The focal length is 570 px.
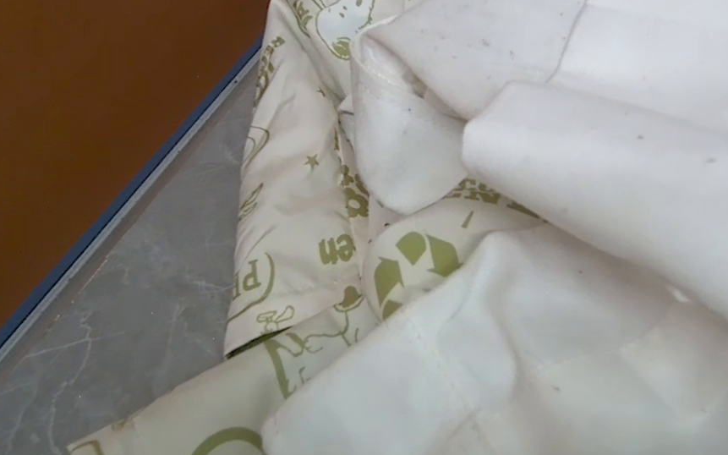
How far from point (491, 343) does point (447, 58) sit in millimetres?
83

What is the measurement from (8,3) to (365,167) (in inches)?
8.38

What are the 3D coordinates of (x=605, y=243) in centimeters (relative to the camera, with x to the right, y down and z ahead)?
(5.0, 0.3, 11.1)

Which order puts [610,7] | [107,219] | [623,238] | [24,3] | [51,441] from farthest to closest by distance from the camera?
[107,219] > [24,3] > [51,441] > [610,7] > [623,238]

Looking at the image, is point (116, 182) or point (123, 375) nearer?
point (123, 375)

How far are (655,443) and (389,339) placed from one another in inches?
2.64

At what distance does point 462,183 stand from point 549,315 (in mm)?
56

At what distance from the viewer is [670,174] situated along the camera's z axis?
0.107 m

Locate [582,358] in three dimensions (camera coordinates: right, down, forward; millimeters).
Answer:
(53, 29, 133)

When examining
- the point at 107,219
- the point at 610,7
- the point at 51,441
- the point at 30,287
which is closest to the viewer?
the point at 610,7

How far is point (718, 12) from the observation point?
0.156m

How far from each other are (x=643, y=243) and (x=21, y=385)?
244 mm

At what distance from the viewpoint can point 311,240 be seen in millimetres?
236

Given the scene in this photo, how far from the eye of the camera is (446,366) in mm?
145

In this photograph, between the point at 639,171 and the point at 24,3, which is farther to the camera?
the point at 24,3

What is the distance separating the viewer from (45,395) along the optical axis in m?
0.243

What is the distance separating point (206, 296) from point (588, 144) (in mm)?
187

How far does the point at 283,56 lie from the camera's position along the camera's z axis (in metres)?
0.287

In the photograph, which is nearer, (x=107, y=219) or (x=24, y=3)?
(x=24, y=3)

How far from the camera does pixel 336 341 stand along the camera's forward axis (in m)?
0.200

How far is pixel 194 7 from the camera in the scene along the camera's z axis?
1.342 ft

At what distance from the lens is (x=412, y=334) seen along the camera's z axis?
150 millimetres

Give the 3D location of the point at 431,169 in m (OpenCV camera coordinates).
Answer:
(0.024, -0.019, 0.192)
